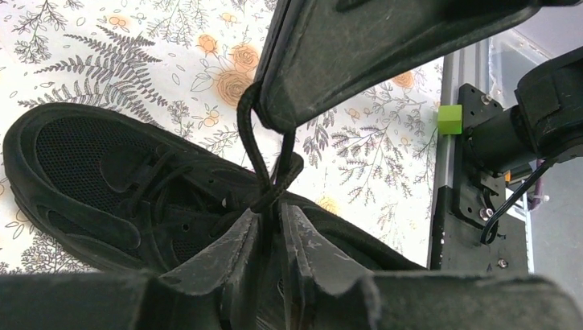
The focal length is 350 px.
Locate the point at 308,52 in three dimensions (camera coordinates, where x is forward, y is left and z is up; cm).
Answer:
(9.0, -0.4, 2.9)

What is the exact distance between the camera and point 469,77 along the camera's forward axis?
0.498 m

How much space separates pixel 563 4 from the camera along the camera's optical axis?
93 mm

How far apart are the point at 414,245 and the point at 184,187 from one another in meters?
0.245

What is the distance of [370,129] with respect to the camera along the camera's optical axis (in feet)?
1.246

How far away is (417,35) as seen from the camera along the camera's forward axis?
10.0 cm

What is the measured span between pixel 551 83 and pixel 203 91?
1.041ft

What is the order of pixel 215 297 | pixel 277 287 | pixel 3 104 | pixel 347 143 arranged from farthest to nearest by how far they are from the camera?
pixel 347 143 > pixel 3 104 > pixel 277 287 > pixel 215 297

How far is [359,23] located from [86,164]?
16.3 cm

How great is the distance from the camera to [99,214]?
0.592 ft

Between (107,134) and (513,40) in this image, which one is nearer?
(107,134)

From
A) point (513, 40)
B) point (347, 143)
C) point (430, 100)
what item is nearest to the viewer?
point (347, 143)

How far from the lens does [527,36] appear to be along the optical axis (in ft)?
2.043

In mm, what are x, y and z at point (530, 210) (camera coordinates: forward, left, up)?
(437, -295, -56)

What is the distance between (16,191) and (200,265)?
17.9cm

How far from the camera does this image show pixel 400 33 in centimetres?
9.8

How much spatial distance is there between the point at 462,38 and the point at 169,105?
9.75 inches

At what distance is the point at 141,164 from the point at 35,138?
5.9 centimetres

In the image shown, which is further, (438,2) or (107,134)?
(107,134)

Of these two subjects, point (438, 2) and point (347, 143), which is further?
point (347, 143)

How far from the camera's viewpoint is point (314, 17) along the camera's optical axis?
8.6cm

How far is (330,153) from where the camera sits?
1.129ft

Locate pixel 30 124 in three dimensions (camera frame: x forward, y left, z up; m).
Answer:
(0.186, 0.147, 0.023)
